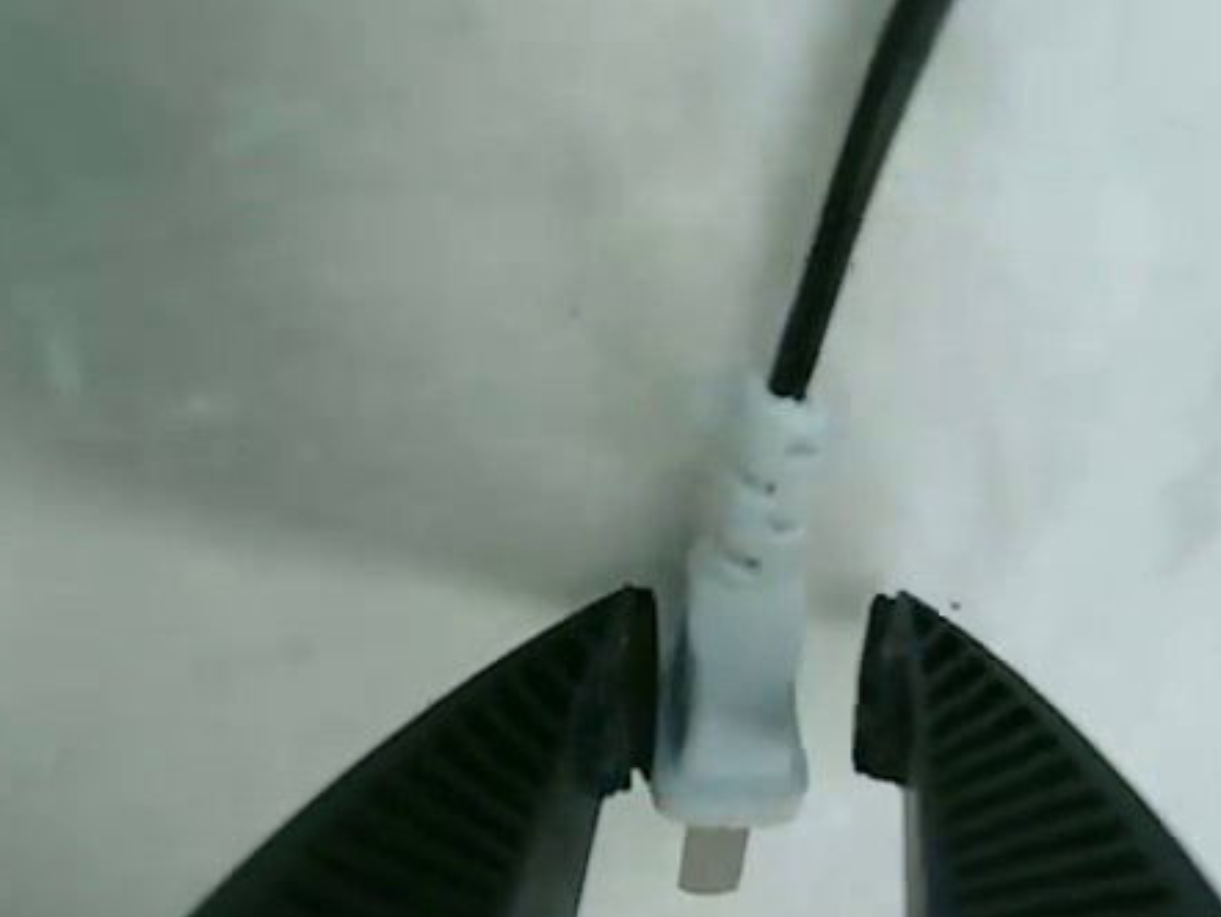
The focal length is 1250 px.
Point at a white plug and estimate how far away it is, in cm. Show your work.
Position in the image: (727, 774)
Endpoints: (678, 636), (802, 641)
Apparent span = √((802 − 678)² + (641 − 636)²) = 124 px
Real span ≈ 1.3 cm
Depth = focal length × real span ÷ apparent span = 1250 × 1.3 ÷ 124 = 13.1 cm
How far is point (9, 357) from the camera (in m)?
0.115
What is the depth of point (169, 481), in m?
0.124
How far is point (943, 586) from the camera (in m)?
0.131
